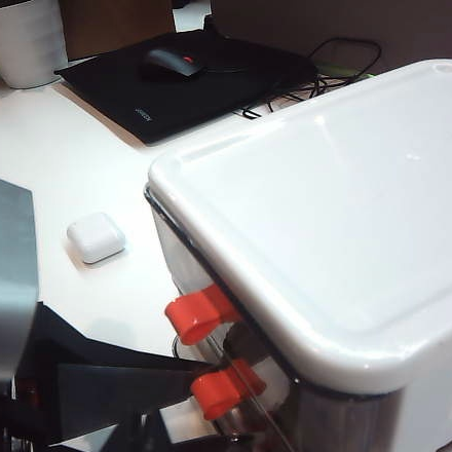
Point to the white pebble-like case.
(98, 236)
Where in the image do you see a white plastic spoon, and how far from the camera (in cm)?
No white plastic spoon visible
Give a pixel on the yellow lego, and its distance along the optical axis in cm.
Not found
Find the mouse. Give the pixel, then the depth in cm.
(174, 64), 68.6 cm
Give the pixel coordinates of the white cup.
(20, 35)
